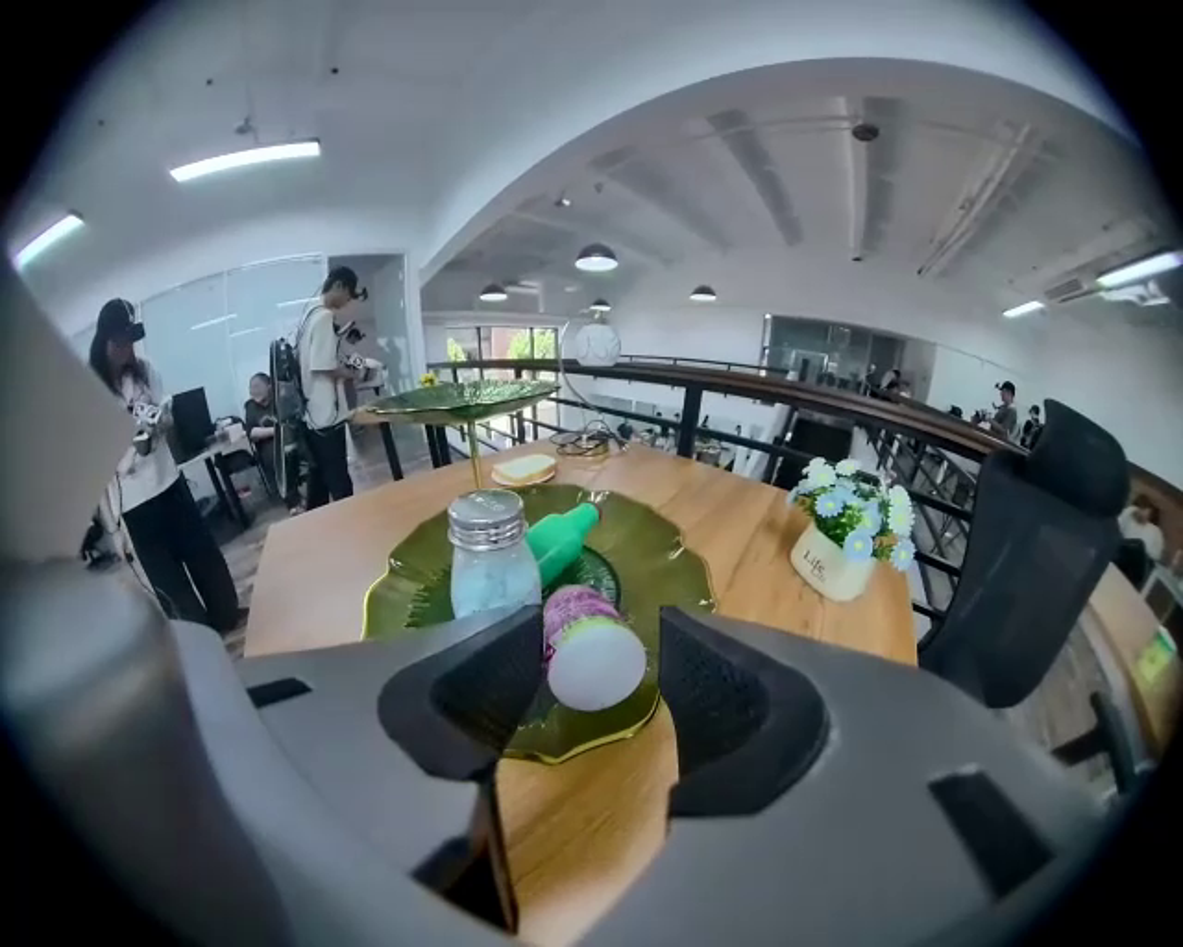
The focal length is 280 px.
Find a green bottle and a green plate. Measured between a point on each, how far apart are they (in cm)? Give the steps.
Green bottle: pixel (557, 537), depth ≈ 18.0 cm
Green plate: pixel (634, 550), depth ≈ 19.0 cm
Offset in the image plane ≈ 5.4 cm
Depth offset = 19.0 - 18.0 = 1.0 cm
Distance = √(offset in the image plane² + depth offset²) = √(5.4² + 1.0²) = 5.5 cm
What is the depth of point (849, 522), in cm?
27.4
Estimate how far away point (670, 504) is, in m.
0.555
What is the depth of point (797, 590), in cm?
33.5
